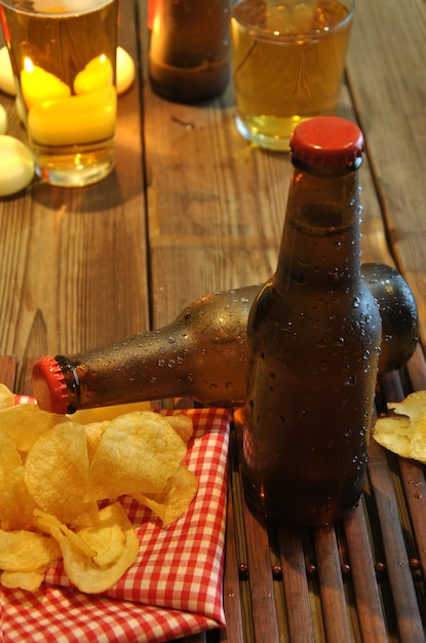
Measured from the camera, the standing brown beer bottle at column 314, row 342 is 616 millimetres away.
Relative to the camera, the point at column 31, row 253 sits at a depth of 887 millimetres.
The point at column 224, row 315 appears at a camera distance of 723 millimetres.
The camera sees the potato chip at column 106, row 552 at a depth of 650 millimetres.
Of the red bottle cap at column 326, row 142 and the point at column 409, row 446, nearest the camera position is the red bottle cap at column 326, row 142.
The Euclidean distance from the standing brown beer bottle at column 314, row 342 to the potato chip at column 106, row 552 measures 141 millimetres.
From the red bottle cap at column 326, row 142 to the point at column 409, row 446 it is 215 millimetres.
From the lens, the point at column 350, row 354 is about 620 millimetres away.
